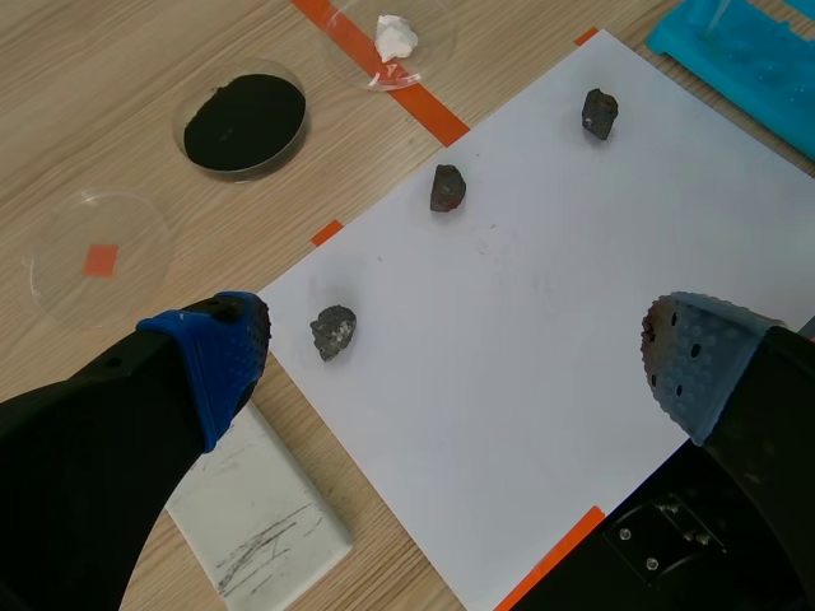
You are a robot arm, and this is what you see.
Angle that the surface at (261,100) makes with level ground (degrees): 1 deg
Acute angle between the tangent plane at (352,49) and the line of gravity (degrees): 90 deg
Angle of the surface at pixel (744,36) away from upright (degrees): 85 deg
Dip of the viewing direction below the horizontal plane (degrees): 70 deg
